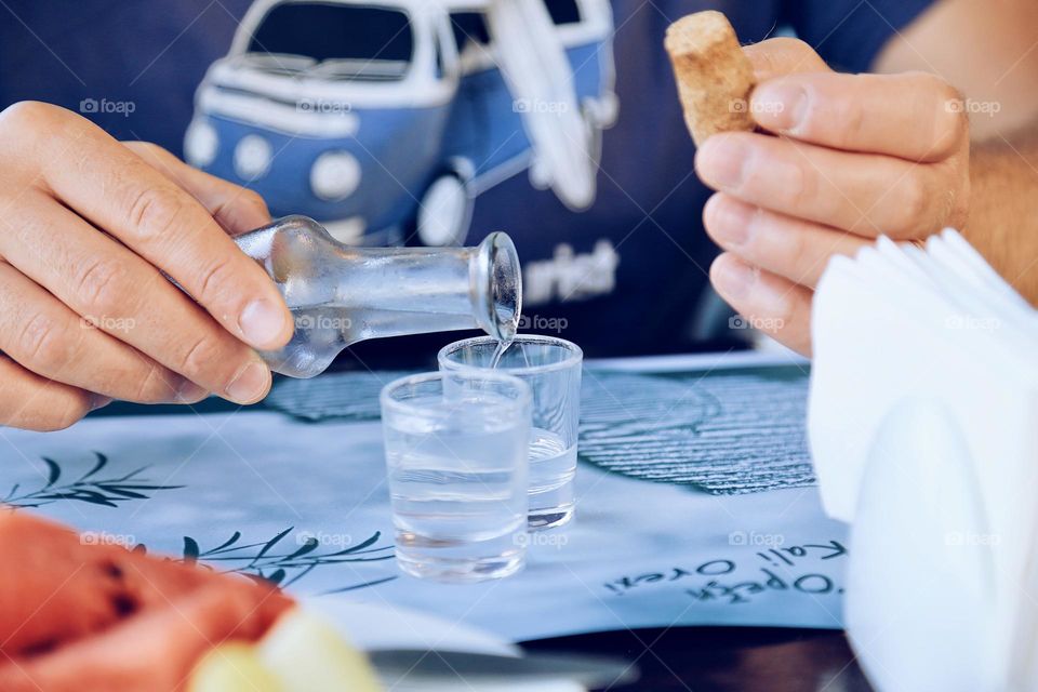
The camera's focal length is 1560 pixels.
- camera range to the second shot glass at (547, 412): 20 in.
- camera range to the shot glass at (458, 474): 18 in.
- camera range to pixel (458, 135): 28 in.
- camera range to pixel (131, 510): 20 in.
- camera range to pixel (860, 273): 17 in.
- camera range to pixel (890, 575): 16 in.
